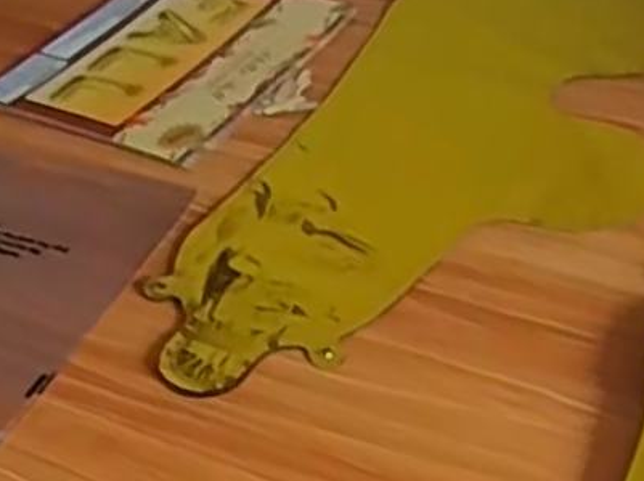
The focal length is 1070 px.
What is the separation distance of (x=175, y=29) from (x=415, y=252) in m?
0.263

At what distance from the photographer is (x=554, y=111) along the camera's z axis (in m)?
0.599

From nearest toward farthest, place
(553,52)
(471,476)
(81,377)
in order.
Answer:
(471,476)
(81,377)
(553,52)

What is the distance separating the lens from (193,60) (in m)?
0.665

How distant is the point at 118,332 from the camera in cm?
48.4

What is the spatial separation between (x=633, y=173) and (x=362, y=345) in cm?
18.1

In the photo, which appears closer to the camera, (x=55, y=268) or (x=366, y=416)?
(x=366, y=416)

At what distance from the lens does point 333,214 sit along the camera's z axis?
0.542m

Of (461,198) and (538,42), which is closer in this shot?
(461,198)

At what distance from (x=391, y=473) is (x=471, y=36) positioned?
1.098 ft

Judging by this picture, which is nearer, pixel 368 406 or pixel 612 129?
pixel 368 406

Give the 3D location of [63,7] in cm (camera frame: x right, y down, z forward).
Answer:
(-18.4, -16.5, 76.1)

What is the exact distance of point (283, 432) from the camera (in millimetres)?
436

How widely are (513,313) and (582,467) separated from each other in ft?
0.293

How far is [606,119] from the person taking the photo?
591 mm

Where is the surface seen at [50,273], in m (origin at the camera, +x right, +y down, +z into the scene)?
(-0.135, 0.016, 0.523)

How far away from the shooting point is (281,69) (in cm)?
65.1

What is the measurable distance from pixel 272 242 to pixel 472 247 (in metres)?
0.097

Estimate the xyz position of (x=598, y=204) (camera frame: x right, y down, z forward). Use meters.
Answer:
(0.135, -0.017, 0.538)

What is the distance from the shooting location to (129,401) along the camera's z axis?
1.486ft

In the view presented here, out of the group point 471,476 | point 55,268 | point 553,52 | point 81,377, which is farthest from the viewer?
point 553,52

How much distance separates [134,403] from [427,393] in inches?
4.95

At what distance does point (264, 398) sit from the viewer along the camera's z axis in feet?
1.483
